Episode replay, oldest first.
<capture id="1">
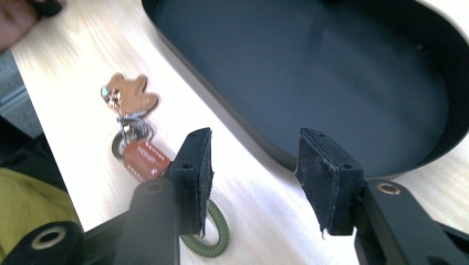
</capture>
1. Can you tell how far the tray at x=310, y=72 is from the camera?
Estimated at 19.5 cm.
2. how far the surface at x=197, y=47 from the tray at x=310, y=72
roughly 10.4 cm
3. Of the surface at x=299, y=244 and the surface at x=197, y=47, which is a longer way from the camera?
The surface at x=197, y=47 is the more distant one.
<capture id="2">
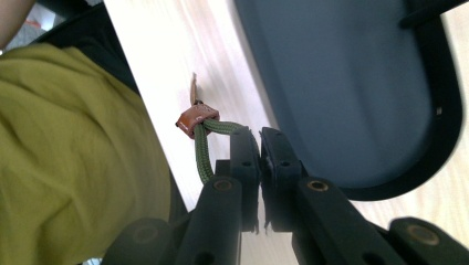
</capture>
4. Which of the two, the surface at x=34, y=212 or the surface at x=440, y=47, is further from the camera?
the surface at x=34, y=212
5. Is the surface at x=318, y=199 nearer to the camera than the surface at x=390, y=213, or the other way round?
It looks like the surface at x=318, y=199 is nearer.
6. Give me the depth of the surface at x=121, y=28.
The surface at x=121, y=28 sits about 26.1 cm away.
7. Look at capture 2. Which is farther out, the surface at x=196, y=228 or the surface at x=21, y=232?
The surface at x=21, y=232 sits farther back.
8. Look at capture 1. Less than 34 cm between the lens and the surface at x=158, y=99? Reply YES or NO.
YES
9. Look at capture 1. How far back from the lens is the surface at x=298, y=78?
Close to 19.4 cm.
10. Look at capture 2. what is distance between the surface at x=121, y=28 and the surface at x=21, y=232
Best guess: 26.8 cm.
